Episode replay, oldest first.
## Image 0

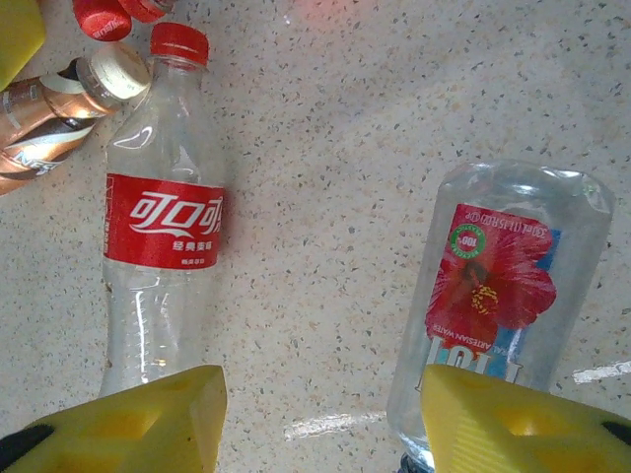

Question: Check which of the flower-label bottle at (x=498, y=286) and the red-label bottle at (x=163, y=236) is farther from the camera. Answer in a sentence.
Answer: Out of the flower-label bottle at (x=498, y=286) and the red-label bottle at (x=163, y=236), the one further from the camera is the red-label bottle.

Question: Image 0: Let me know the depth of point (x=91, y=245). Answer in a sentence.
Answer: From the look of it, point (x=91, y=245) is 0.296 m from the camera.

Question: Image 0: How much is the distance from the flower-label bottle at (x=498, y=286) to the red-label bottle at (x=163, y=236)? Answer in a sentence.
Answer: As the crow flies, the flower-label bottle at (x=498, y=286) to the red-label bottle at (x=163, y=236) is 0.158 m.

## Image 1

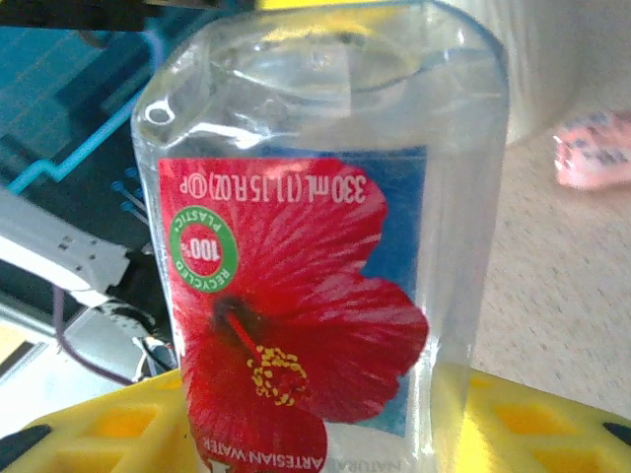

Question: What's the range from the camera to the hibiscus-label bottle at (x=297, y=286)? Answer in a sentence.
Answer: The distance between the lens and the hibiscus-label bottle at (x=297, y=286) is 0.053 m.

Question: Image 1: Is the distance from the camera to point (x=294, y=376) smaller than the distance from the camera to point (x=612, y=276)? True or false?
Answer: true

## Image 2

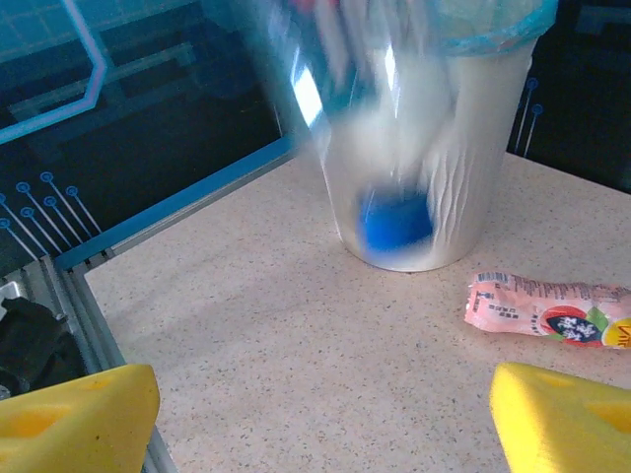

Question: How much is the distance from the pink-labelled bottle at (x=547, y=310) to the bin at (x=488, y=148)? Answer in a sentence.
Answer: The distance of the pink-labelled bottle at (x=547, y=310) from the bin at (x=488, y=148) is about 0.181 m.

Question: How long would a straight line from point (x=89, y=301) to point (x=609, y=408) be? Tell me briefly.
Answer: Straight-line distance, point (x=89, y=301) to point (x=609, y=408): 0.656 m.

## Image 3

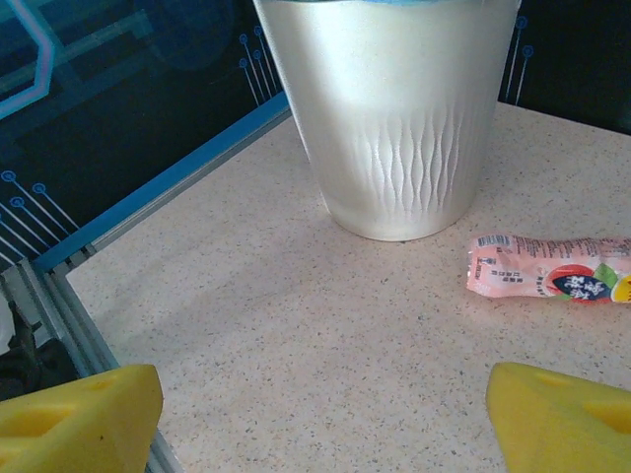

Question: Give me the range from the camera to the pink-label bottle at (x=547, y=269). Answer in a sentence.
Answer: The pink-label bottle at (x=547, y=269) lies at roughly 0.379 m from the camera.

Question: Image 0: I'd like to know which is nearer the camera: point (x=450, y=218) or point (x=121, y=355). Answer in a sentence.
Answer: In the comparison between point (x=450, y=218) and point (x=121, y=355), the closer to the camera is point (x=450, y=218).

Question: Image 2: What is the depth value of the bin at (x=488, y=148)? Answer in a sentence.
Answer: The range from the camera to the bin at (x=488, y=148) is 0.406 m.

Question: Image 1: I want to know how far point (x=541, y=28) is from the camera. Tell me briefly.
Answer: Point (x=541, y=28) lies at roughly 0.361 m from the camera.

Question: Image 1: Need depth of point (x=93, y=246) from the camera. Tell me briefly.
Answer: The range from the camera to point (x=93, y=246) is 0.423 m.

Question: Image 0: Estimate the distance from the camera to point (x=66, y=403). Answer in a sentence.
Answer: Seen from the camera, point (x=66, y=403) lies at a depth of 0.321 m.

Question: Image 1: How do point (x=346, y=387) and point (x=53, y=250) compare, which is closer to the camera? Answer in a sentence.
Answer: Comparing how far point (x=346, y=387) and point (x=53, y=250) are from the camera, the nearer is point (x=346, y=387).

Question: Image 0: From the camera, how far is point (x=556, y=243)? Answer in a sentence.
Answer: Seen from the camera, point (x=556, y=243) lies at a depth of 0.130 m.

